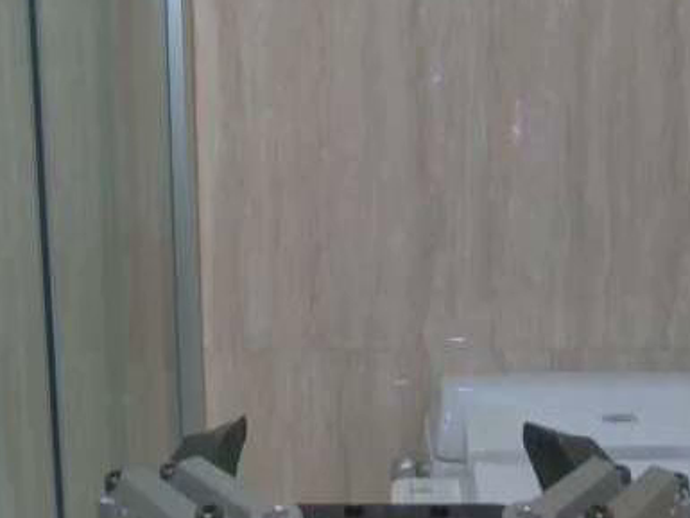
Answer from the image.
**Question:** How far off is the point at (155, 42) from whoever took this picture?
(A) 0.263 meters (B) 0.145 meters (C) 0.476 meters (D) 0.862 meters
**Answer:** (D)

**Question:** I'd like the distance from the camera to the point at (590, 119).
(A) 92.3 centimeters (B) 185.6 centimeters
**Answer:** (A)

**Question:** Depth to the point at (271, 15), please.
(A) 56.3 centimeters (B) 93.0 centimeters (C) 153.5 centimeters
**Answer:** (B)

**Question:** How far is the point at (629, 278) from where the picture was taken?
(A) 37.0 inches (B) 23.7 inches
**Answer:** (A)

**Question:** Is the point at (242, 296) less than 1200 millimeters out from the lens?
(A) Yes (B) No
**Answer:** (A)

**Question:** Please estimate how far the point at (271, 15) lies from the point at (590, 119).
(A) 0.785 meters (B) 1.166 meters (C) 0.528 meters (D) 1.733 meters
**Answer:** (C)

